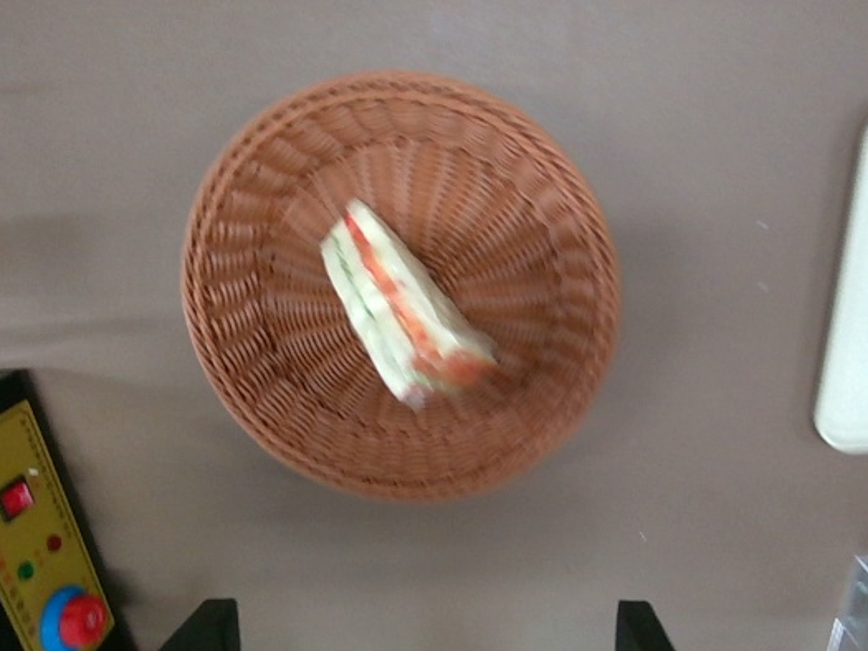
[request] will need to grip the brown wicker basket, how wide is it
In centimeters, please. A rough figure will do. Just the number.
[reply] 29
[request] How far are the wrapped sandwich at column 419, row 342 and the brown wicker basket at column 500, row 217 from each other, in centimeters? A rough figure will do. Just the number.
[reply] 13
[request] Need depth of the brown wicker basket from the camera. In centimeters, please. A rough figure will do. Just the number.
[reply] 45
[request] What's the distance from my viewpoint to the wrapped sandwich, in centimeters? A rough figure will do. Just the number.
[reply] 37
